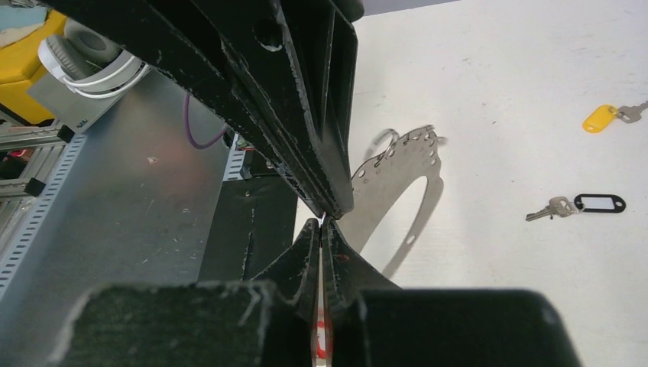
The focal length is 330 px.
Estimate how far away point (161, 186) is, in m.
0.536
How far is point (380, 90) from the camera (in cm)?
53.2
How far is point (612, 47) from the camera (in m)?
0.473
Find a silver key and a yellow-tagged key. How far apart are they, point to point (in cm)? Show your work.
Silver key: pixel (561, 208), depth ≈ 37.6 cm
Yellow-tagged key: pixel (604, 115), depth ≈ 41.9 cm
Gap across the image ≈ 14.5 cm
Depth gap = 41.9 − 37.6 = 4.3 cm
Straight-line distance = √(gap across the image² + depth gap²) = √(14.5² + 4.3²) = 15.1 cm
